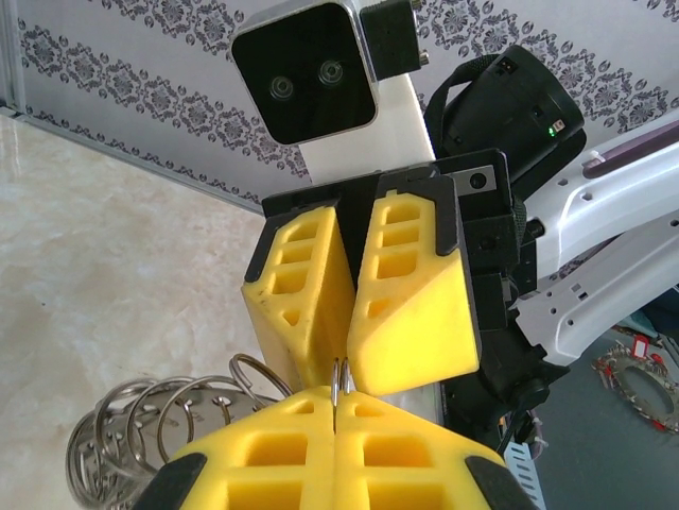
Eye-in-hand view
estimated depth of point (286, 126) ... 15.5 cm.
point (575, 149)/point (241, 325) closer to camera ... Point (575, 149).
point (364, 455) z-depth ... 6.9 cm.
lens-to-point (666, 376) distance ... 72.7 cm.
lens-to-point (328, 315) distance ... 11.4 cm.
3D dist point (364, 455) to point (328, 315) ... 4.9 cm.
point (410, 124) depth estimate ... 15.5 cm.
